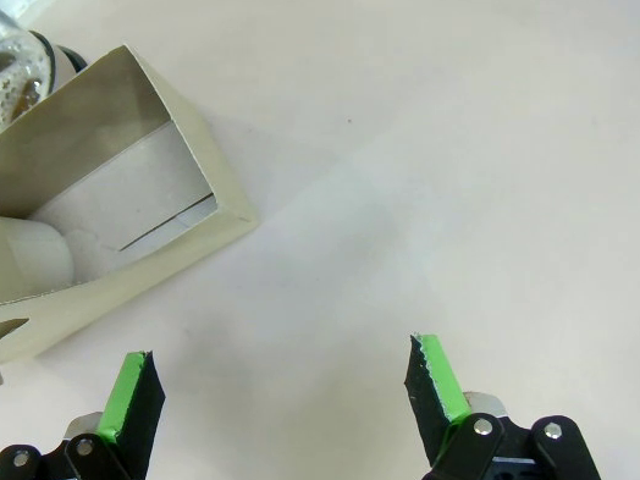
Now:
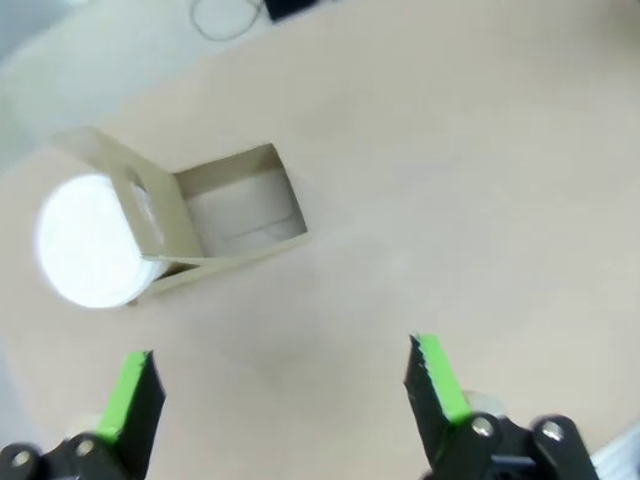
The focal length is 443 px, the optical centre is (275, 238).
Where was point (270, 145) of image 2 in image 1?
[126, 53]
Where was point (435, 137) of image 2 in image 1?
[436, 17]
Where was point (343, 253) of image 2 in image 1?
[320, 236]
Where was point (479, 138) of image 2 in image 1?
[505, 11]
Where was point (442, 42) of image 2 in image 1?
out of view
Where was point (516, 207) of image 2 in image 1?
[587, 109]
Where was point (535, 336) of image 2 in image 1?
out of view
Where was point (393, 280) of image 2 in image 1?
[418, 267]
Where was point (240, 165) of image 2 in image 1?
[97, 114]
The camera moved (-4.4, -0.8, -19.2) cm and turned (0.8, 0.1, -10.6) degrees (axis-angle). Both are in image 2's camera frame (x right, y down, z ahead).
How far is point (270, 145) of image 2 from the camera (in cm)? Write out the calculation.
Match in image 1: (126, 53)
Lens distortion: too large to triangulate
Estimated depth ≈ 36.5 cm
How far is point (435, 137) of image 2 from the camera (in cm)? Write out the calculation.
Match in image 1: (436, 17)
Lens distortion: too large to triangulate
Estimated depth ≈ 43.4 cm
